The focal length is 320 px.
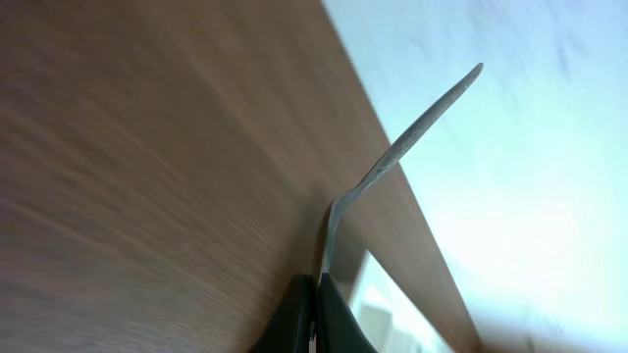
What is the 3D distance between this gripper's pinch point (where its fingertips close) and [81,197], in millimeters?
114

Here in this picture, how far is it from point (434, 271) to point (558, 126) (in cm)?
34.3

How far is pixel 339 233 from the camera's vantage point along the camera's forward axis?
1.018 feet

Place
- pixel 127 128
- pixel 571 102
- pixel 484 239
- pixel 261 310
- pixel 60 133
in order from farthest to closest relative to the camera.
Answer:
pixel 484 239 > pixel 571 102 > pixel 261 310 > pixel 127 128 > pixel 60 133

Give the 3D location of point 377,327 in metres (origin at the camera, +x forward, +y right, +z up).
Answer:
(0.278, 0.055, -0.132)

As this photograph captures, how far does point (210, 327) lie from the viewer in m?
0.197

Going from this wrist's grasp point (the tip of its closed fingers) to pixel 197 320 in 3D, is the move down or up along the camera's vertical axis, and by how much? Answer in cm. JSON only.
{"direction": "down", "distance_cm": 5.2}

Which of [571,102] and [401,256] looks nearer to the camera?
[571,102]

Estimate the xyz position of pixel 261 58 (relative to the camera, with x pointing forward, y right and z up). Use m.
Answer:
(0.219, -0.037, 0.082)

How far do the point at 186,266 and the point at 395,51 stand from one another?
0.802 feet

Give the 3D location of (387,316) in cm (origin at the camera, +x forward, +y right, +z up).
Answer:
(29.1, 6.6, -12.8)

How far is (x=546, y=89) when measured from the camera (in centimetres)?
26.5

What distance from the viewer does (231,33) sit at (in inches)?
7.80

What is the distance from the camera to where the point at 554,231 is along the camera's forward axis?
16.53 inches

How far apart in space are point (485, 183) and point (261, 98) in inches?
12.09

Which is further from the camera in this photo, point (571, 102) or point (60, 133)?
point (571, 102)

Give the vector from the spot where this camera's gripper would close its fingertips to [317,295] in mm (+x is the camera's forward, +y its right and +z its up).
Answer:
(-19, 2, 5)

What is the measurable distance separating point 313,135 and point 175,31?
5.18 inches

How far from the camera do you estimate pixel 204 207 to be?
0.621 ft

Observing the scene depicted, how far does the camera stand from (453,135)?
1.136 ft

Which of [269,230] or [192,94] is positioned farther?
[269,230]

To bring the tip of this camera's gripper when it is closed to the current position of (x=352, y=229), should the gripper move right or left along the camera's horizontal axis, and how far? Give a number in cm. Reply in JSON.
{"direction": "right", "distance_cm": 4.0}

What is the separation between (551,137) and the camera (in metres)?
0.301

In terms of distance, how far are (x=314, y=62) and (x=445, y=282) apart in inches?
20.88

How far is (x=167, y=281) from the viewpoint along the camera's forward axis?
0.173m

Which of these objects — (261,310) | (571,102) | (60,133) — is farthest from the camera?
(571,102)

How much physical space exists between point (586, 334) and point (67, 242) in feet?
3.058
